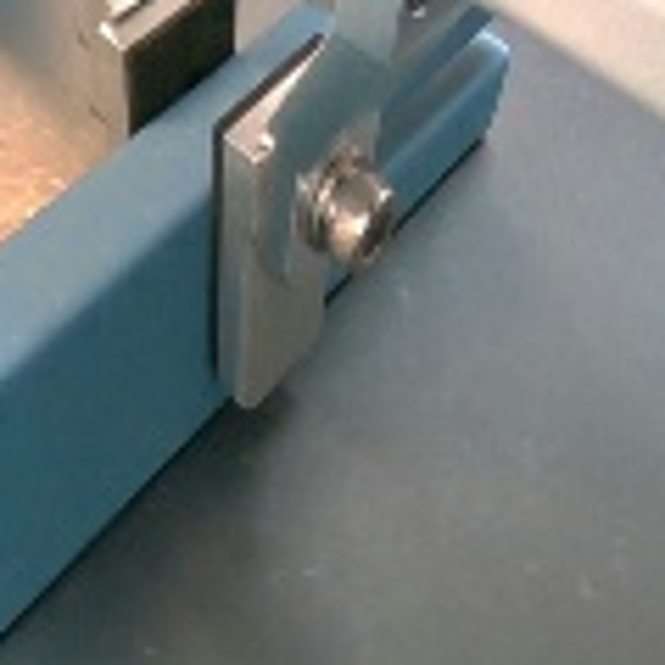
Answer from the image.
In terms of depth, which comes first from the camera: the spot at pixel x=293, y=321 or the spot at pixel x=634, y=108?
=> spot at pixel x=293, y=321
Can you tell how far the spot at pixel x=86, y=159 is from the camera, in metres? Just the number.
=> 0.177
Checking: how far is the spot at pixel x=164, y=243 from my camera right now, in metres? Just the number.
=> 0.130
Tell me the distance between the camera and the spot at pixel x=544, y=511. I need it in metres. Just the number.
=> 0.158
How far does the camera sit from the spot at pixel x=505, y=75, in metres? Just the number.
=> 0.217
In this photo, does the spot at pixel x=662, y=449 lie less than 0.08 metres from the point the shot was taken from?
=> No.
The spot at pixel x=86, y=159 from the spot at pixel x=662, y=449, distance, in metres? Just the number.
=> 0.118
